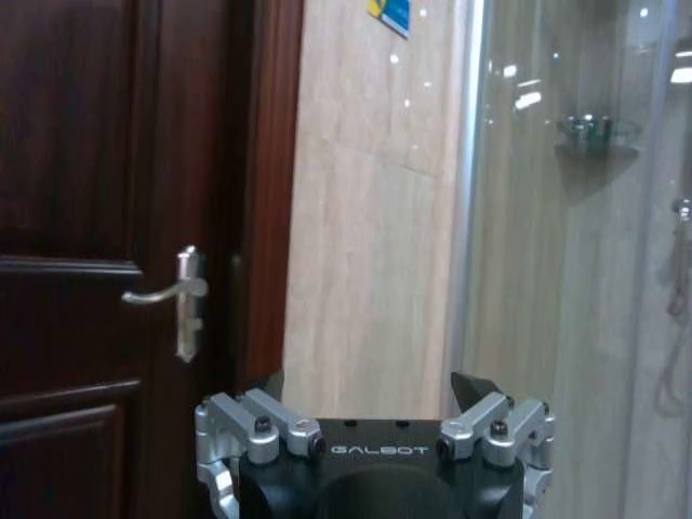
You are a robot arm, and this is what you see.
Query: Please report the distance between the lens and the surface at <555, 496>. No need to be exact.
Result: 29 inches
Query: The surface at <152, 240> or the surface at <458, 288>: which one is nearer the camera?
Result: The surface at <152, 240>
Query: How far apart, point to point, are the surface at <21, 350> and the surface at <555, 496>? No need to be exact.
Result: 37 inches
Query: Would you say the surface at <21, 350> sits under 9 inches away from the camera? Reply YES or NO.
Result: NO
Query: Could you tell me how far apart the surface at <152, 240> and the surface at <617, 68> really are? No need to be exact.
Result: 34 inches
